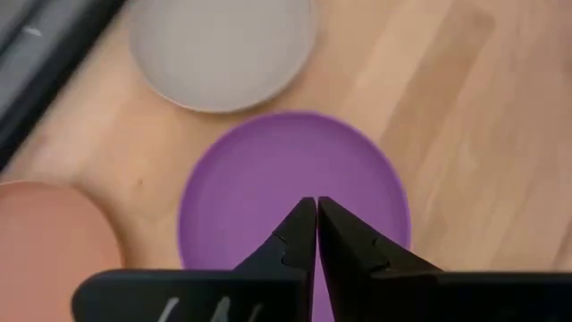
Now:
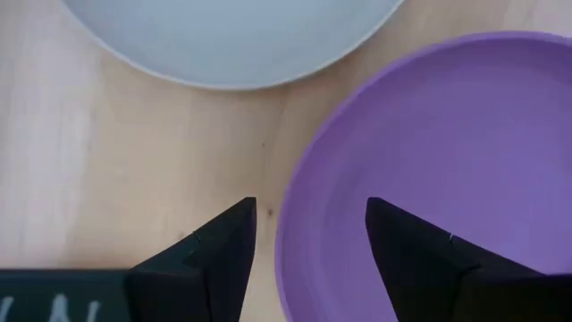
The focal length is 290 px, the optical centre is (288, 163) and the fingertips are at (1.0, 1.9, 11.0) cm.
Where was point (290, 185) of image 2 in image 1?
[193, 171]
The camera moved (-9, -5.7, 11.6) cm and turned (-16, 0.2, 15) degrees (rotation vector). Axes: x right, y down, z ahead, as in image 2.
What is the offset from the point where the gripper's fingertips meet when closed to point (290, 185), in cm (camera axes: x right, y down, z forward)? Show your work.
In image 1: (193, 171)
Lens distortion: small
With the camera's turn undone = (193, 171) rotated by (16, -0.2, -15) degrees = (185, 115)
Disparity in x = 185 - 290 = -105 px
Pixels from centre = 185 - 288 = -103 px
Depth = (focal length · move right - pixels from centre · move ahead) / disparity = (290 · (-9) - (-103) · 11.6) / (-105) = (-2610 - (-1194.8)) / (-105) = -1415.2 / (-105) = 13.5 cm
Right of the camera = (x - centre x) · depth / focal length = (290 - 288) · 13.5 / 290 = 0.1 cm
Down from the camera = (y - centre y) · depth / focal length = (185 - 163) · 13.5 / 290 = 1.0 cm
Offset = (right, down, depth) - fingertips = (0.1, 1.0, 13.5) - (1.0, 1.9, 11.0) = (-0.9, -0.9, 2.5) cm
Between the fingers? no
